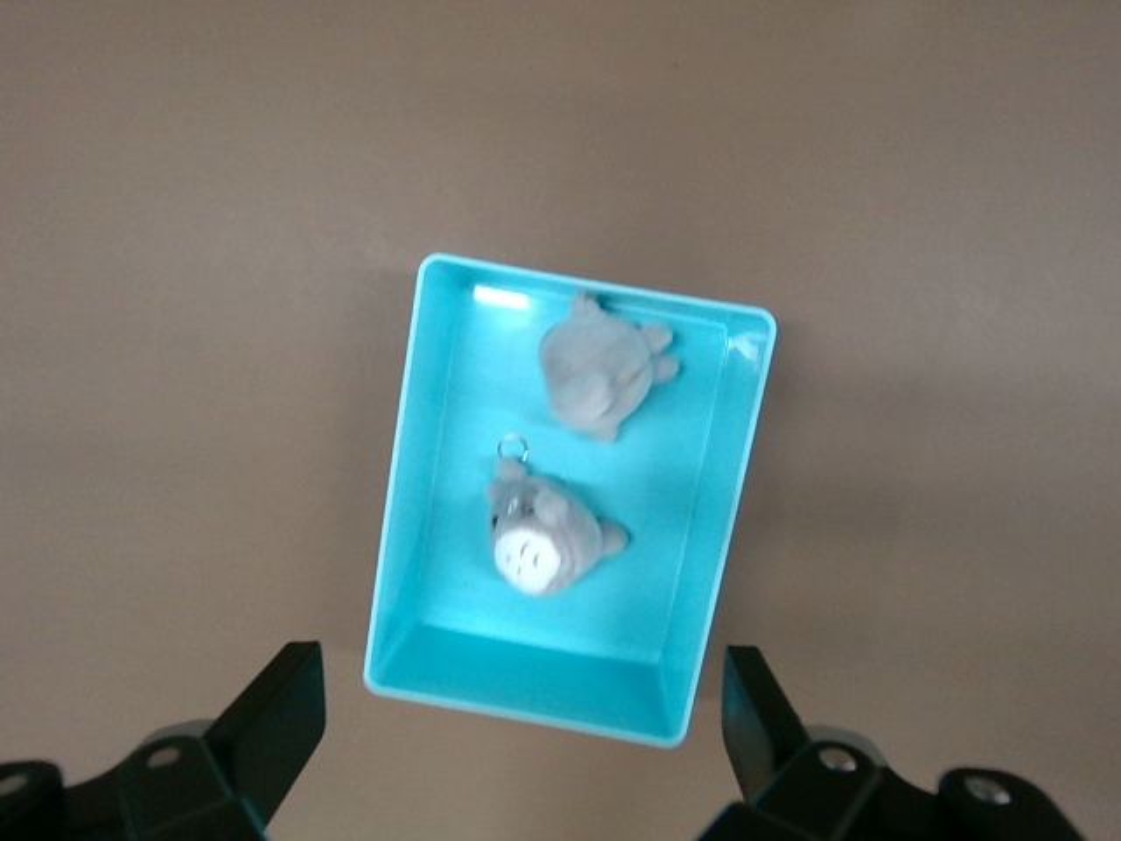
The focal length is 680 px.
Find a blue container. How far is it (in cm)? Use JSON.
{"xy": [601, 657], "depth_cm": 59.3}
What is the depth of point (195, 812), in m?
0.09
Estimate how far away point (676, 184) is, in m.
0.54
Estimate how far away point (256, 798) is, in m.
0.12
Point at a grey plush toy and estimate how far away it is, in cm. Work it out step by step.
Location: (547, 538)
Edges: (509, 581), (569, 492)
Size in the image = sqrt((569 - 509)**2 + (581 - 492)**2) = 107 px
True size ~ 8.4 cm
Depth = focal length * true size / size in the image = 680 * 8.4 / 107 = 53.4 cm
